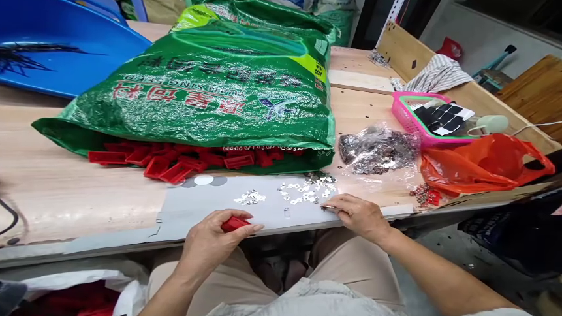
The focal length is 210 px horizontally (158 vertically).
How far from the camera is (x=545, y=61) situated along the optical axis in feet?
2.498

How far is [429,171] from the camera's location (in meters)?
0.452

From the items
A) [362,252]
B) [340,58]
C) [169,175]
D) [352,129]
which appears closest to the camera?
[362,252]

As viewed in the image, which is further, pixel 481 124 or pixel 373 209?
pixel 481 124

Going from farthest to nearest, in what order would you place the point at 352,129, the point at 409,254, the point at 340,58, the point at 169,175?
the point at 340,58 → the point at 352,129 → the point at 169,175 → the point at 409,254

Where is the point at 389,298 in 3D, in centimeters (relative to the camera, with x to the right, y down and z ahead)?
(20.1, 35.1, 32.8)

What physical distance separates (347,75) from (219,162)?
2.302 ft

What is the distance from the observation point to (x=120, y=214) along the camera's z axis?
0.414m

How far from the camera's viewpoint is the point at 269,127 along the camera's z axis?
1.530 feet

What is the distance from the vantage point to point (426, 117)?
53.4cm

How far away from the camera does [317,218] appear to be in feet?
1.262

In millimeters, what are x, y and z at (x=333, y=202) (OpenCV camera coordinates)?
(96, 106, 358)

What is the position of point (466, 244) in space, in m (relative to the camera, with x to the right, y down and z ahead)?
(0.978, 0.607, 0.866)

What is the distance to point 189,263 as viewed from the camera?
28.2cm

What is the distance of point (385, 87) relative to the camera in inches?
29.15

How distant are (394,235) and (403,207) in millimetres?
126

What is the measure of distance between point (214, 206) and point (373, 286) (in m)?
0.360

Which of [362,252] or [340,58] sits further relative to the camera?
[340,58]

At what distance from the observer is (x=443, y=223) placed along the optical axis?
0.631 m

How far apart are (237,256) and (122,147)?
37.1 cm

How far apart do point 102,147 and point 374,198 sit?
0.564m

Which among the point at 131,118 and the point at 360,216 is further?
the point at 131,118

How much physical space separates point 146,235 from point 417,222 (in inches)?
32.50
